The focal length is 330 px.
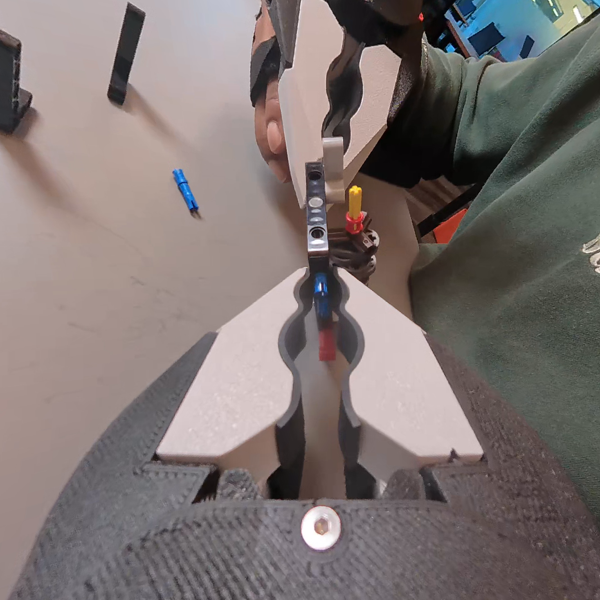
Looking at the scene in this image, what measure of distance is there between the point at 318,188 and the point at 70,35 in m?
0.170

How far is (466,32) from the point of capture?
14.948ft

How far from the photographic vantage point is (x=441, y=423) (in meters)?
0.068

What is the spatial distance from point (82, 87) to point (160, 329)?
0.441ft

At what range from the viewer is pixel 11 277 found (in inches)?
4.83

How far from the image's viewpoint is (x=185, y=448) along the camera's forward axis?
0.067m

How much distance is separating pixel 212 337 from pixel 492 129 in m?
0.373

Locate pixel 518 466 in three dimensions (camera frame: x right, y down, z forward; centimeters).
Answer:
(4.2, 3.2, 5.9)

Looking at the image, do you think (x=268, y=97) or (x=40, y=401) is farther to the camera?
(x=268, y=97)

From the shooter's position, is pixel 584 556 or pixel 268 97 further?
pixel 268 97

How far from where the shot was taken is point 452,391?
75 millimetres

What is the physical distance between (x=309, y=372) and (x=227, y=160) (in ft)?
0.478

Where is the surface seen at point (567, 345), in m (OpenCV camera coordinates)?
(0.168, 0.029, 0.192)

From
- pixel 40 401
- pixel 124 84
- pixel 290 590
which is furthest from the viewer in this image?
pixel 124 84

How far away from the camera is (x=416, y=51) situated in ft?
0.625

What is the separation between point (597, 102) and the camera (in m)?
0.242

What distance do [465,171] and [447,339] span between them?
230 mm

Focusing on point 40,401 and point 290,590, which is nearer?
point 290,590

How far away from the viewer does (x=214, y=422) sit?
0.072 m

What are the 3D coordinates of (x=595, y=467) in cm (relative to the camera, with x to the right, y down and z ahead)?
(16.2, 9.2, 16.6)

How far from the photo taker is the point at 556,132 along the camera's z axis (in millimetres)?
260

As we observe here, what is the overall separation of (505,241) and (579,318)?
7.9 centimetres

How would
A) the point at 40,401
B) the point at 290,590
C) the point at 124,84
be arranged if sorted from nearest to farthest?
1. the point at 290,590
2. the point at 40,401
3. the point at 124,84
